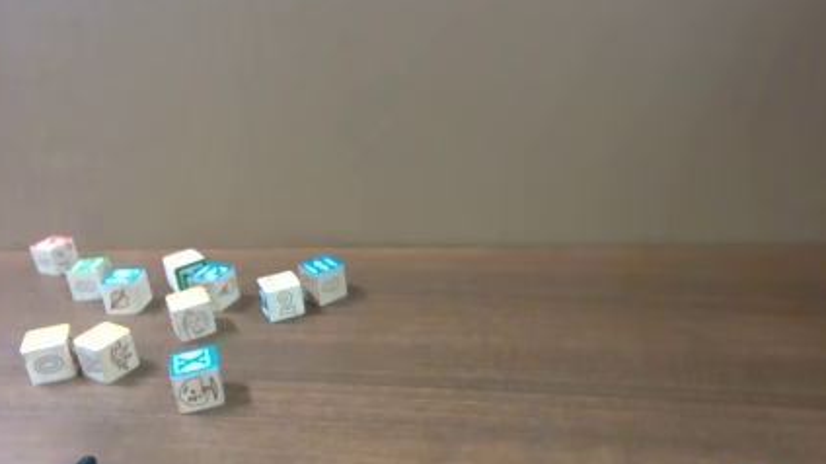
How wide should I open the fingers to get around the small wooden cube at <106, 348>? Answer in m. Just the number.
0.038
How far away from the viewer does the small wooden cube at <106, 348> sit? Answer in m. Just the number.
0.447
